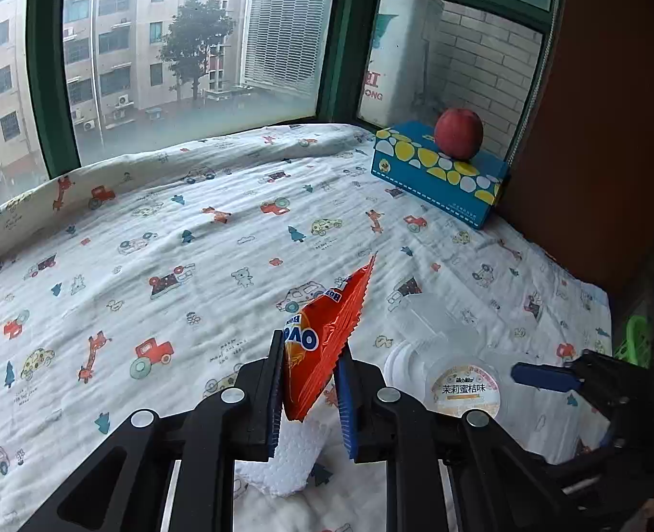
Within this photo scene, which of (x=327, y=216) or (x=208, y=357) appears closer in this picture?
(x=208, y=357)

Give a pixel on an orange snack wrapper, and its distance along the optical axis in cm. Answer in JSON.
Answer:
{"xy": [321, 337], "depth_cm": 10.5}

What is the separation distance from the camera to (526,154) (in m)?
0.38

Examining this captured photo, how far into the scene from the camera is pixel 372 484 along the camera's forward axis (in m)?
0.17

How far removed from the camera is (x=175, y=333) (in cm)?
23.5

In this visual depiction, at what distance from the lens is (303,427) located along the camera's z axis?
177 millimetres

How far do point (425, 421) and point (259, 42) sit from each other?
2.065ft

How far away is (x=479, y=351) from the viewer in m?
0.27

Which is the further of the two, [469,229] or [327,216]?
[469,229]

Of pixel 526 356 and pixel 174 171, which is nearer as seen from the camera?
pixel 526 356

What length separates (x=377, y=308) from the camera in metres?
0.29

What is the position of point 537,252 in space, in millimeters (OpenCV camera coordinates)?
(358, -22, 410)

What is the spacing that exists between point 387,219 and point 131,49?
0.47 metres

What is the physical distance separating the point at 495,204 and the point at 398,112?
0.61 metres

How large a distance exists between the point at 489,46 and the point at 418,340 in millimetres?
1145

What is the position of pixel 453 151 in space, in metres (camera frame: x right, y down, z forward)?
(0.202, -0.178, 0.412)

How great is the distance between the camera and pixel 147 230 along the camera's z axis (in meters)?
0.32

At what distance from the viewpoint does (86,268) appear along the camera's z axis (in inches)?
10.31
